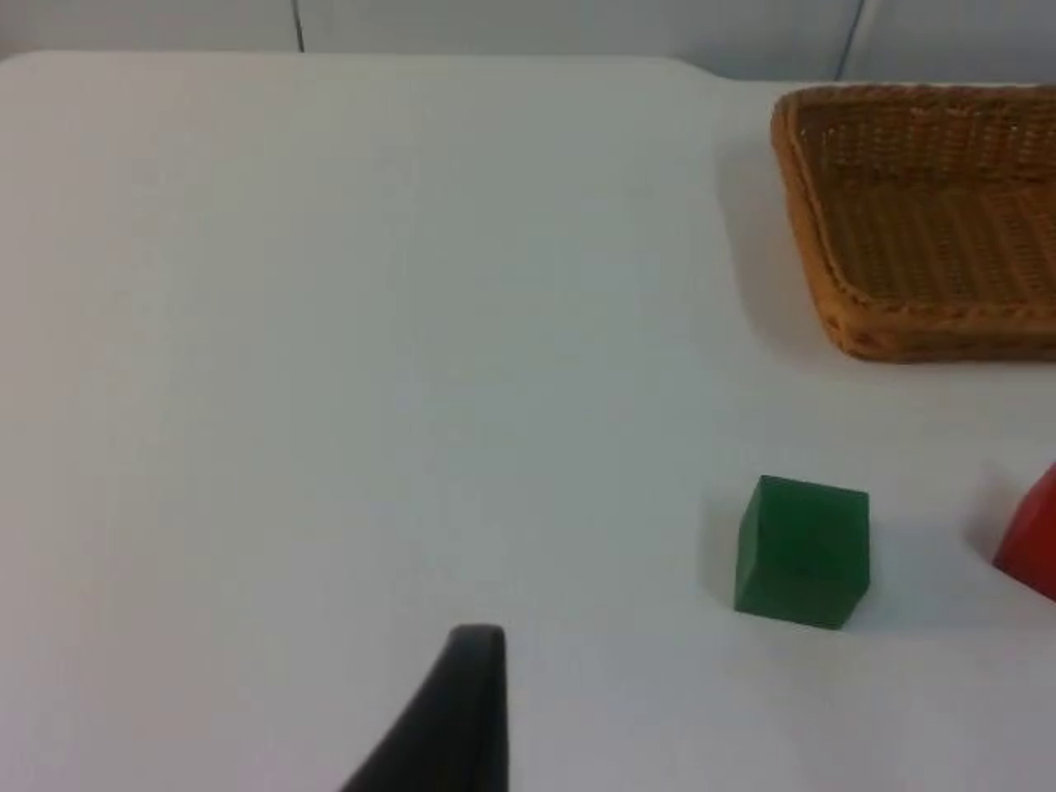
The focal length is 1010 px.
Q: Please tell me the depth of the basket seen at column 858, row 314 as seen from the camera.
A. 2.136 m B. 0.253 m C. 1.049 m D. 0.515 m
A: D.
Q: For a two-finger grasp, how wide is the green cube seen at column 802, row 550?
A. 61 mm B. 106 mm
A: A.
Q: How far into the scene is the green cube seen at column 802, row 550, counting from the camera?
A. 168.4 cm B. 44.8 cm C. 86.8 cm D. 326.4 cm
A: B.
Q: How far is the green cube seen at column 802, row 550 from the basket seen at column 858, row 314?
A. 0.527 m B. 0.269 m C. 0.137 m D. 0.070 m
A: C.
